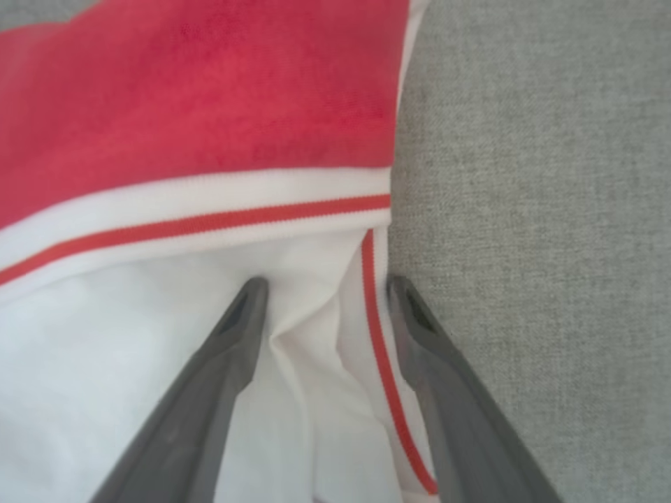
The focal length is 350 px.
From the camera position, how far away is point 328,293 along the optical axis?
9.7 cm

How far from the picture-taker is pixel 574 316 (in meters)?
0.094

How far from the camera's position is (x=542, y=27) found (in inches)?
3.76

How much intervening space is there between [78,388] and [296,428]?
6.9 cm

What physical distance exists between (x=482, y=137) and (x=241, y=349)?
0.086 m

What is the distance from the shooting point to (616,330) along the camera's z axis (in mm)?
93

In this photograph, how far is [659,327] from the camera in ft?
0.302

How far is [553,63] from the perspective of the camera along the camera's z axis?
9.5 cm

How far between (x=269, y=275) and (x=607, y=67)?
112mm

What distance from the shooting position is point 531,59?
9.5cm

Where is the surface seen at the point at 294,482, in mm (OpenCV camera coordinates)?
(-12, 70, 98)

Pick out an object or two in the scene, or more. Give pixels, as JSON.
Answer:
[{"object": "jersey", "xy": [136, 105]}]

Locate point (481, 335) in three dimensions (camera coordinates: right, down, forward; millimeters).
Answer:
(43, 24, 96)

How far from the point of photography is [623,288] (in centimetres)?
9.3

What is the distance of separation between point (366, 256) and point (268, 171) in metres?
0.035
